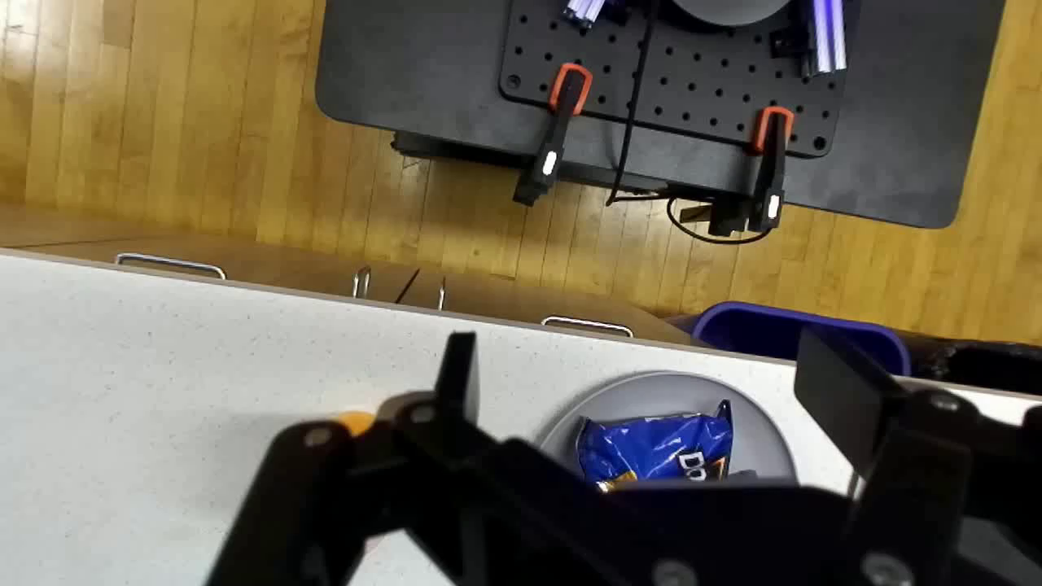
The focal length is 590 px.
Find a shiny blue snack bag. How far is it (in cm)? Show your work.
Location: (671, 446)
Edge pixels: (579, 458), (732, 438)
Size in pixels = sqrt((732 - 579)^2 + (458 - 438)^2) = 154 px
Actual size ≈ 13.5 cm
Distance = focal length * actual size / size in pixels = 590 * 13.5 / 154 = 51.7 cm
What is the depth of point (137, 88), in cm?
125.8
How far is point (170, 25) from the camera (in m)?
1.251
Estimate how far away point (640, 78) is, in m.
0.483
